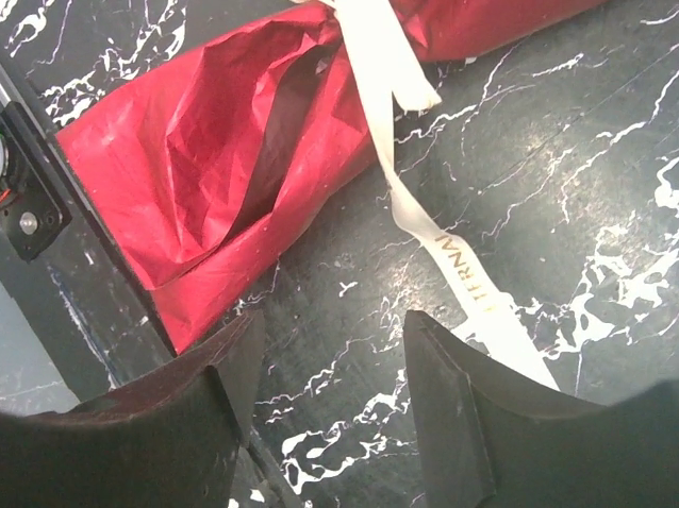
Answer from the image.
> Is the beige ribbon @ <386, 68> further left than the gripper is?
no
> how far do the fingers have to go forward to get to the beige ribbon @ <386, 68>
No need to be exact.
13 centimetres
